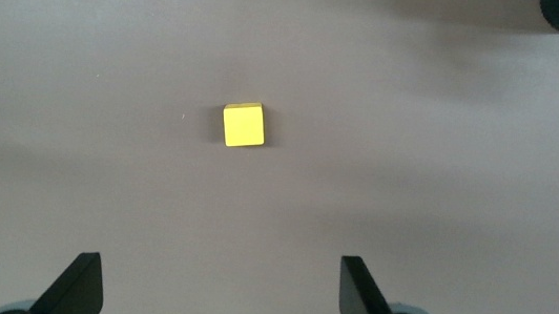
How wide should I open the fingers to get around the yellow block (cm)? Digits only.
4.9
